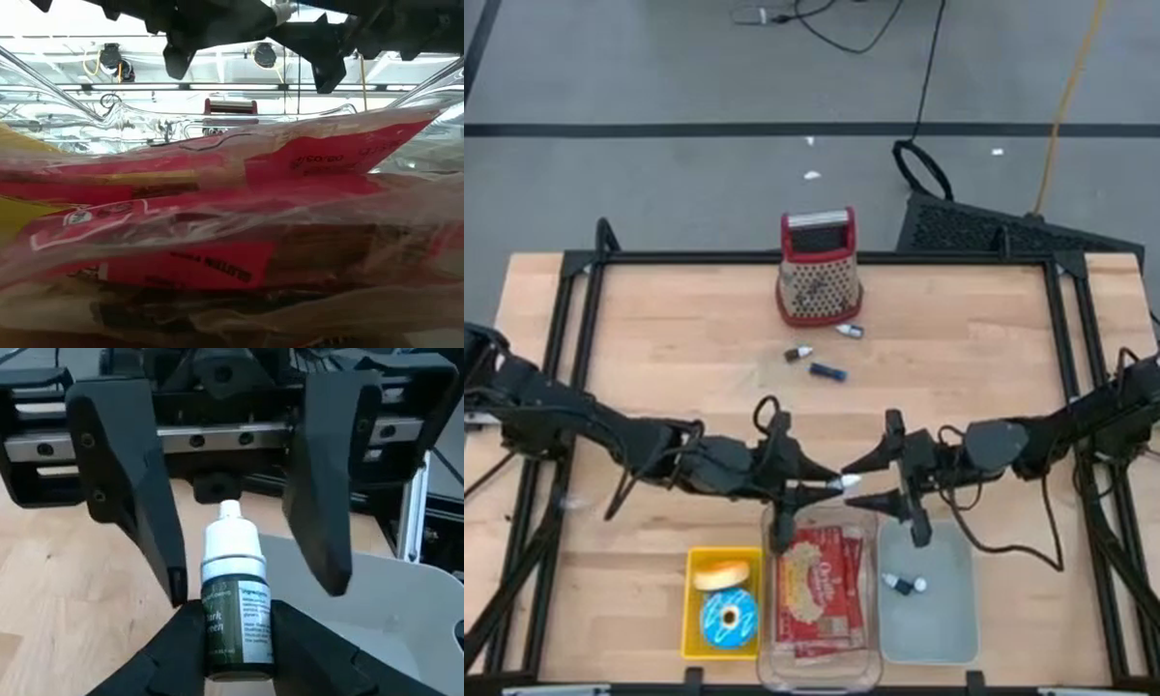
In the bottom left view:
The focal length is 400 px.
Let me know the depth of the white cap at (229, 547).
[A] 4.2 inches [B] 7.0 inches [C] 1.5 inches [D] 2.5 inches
[A]
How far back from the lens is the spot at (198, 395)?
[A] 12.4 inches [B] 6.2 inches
[B]
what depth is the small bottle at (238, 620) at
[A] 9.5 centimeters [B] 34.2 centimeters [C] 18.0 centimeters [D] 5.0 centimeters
[A]
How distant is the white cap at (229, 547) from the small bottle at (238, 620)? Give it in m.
0.020 meters
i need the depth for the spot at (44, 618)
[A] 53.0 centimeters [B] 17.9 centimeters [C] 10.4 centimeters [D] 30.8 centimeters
[D]
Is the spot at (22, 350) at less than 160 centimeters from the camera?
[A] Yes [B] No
[B]
